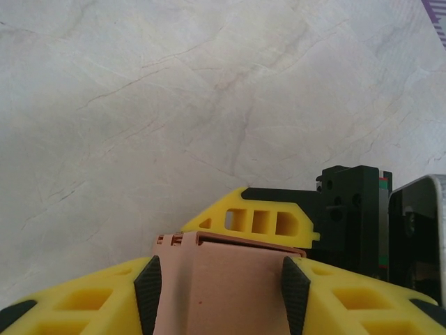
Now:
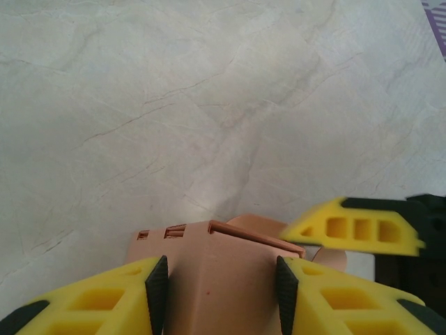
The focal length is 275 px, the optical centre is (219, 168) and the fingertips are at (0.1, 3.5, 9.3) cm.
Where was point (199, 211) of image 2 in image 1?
[200, 165]
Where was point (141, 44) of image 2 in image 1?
[135, 14]
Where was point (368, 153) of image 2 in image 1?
[360, 113]
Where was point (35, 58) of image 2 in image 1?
[38, 28]
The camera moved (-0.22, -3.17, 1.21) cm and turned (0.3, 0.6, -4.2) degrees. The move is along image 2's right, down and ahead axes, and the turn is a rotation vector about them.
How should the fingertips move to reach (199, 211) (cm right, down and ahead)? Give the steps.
In image 1: (200, 165)
Lens distortion: small
Corrected for the turn = (200, 165) rotated by (-0.3, -0.6, 4.2) degrees = (197, 165)
Parallax in y = 165 − 211 = -46 px
Pixels from centre = 165 − 168 = -3 px
Depth = (focal length × move down − pixels from centre × move ahead) / parallax = (275 × (-3.17) − (-3) × 1.21) / (-46) = (-871.75 − (-3.63)) / (-46) = -868.12 / (-46) = 18.9 cm
Right of the camera = (x − centre x) × depth / focal length = (199 − 219) × 18.9 / 275 = -1.4 cm
Down from the camera = (y − centre y) × depth / focal length = (211 − 168) × 18.9 / 275 = 3.0 cm
Offset = (right, down, depth) − fingertips = (-1.4, 3.0, 18.9) − (0.1, 3.5, 9.3) = (-1.5, -0.5, 9.6) cm
Would closing now pinch that exact spot? no
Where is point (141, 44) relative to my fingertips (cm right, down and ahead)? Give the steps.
In image 1: (135, 14)
Lens distortion: small
Corrected for the turn = (135, 14) rotated by (-0.3, -0.6, 4.2) degrees = (144, 10)
Parallax in y = 10 − 44 = -34 px
Pixels from centre = 10 − 168 = -158 px
Depth = (focal length × move down − pixels from centre × move ahead) / parallax = (275 × (-3.17) − (-158) × 1.21) / (-34) = (-871.75 − (-191.18)) / (-34) = -680.57 / (-34) = 20.0 cm
Right of the camera = (x − centre x) × depth / focal length = (141 − 219) × 20.0 / 275 = -5.7 cm
Down from the camera = (y − centre y) × depth / focal length = (44 − 168) × 20.0 / 275 = -9.0 cm
Offset = (right, down, depth) − fingertips = (-5.7, -9.0, 20.0) − (0.1, 3.5, 9.3) = (-5.8, -12.5, 10.7) cm
Would closing now pinch that exact spot? no
